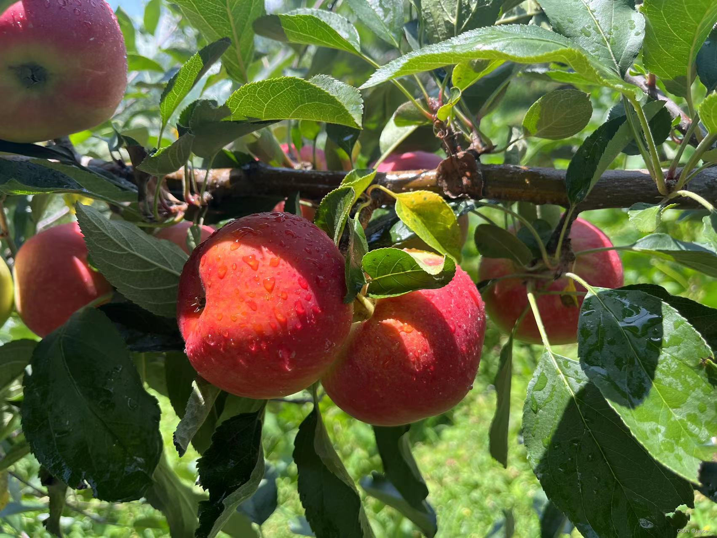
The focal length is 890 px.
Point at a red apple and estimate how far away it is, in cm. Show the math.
Position in the image: (263, 305)
Endpoints: (237, 394), (290, 215)
Size in pixels = sqrt((290 - 237)**2 + (394 - 215)**2) = 187 px
True size ~ 7.4 cm
Depth = focal length * true size / size in pixels = 890 * 7.4 / 187 = 35.2 cm
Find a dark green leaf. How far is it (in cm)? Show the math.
Position in the image: (90, 410)
Endpoints: (65, 324), (120, 499)
Size in pixels = sqrt((120 - 65)**2 + (499 - 324)**2) = 183 px
True size ~ 8.0 cm
Depth = focal length * true size / size in pixels = 890 * 8.0 / 183 = 38.9 cm
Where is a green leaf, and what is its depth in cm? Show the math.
Position in the image: (505, 50)
Endpoints: (381, 67), (637, 89)
Size in pixels = sqrt((637 - 381)**2 + (89 - 67)**2) = 257 px
True size ~ 8.7 cm
Depth = focal length * true size / size in pixels = 890 * 8.7 / 257 = 30.1 cm
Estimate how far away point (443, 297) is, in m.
0.39
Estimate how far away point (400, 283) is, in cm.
35.6
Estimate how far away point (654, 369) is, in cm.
34.2
